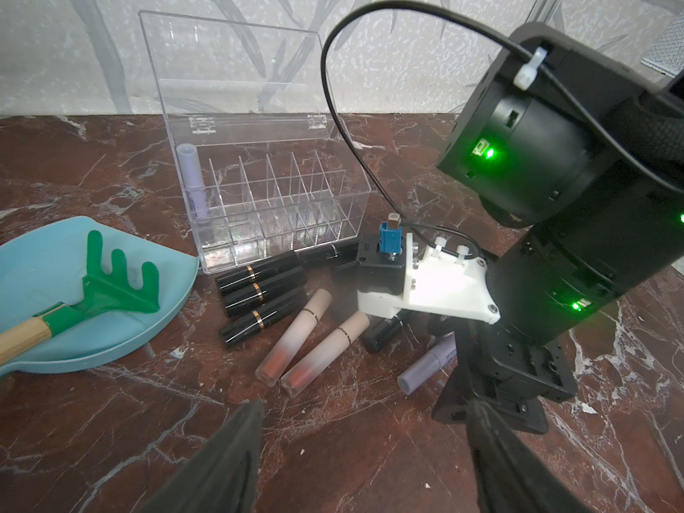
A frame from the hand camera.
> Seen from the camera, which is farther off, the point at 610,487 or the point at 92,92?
point at 92,92
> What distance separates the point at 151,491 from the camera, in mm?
192
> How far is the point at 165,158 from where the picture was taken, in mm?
389
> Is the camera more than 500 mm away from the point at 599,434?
No.
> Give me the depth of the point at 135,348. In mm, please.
234
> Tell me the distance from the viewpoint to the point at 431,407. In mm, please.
251
